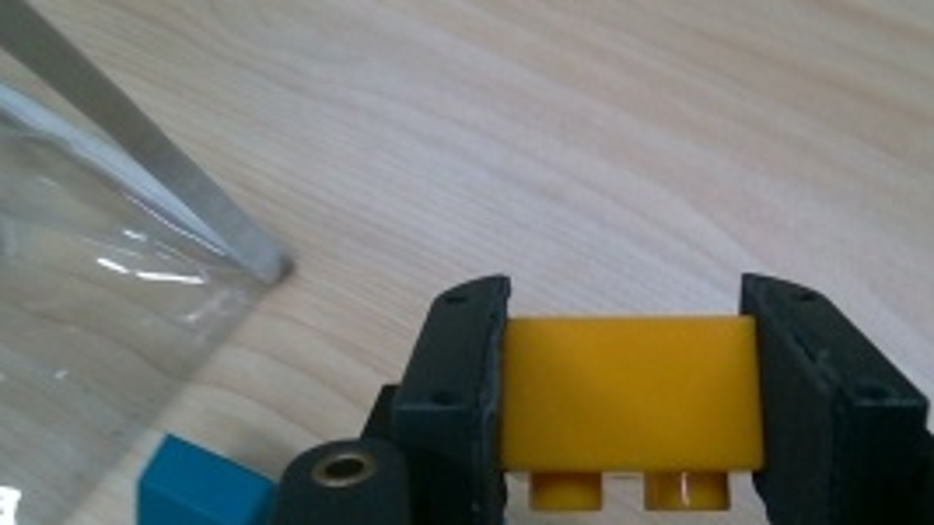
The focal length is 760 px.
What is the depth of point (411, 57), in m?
0.272
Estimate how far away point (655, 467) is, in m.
0.091
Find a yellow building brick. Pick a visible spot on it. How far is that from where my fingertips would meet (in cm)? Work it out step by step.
Where the fingertips would meet: at (617, 342), depth: about 11.2 cm
Yellow building brick: at (627, 407), depth: about 9.3 cm
Forward = object depth - fingertip depth = 9.3 - 11.2 = -1.9 cm
Right of the fingertips: about 0.0 cm
Down from the fingertips: about 0.7 cm
Straight-line distance = sqrt(forward^2 + right^2 + down^2) = sqrt((-1.9)^2 + 0.0^2 + 0.7^2) = 2.0 cm
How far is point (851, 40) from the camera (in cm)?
26.5
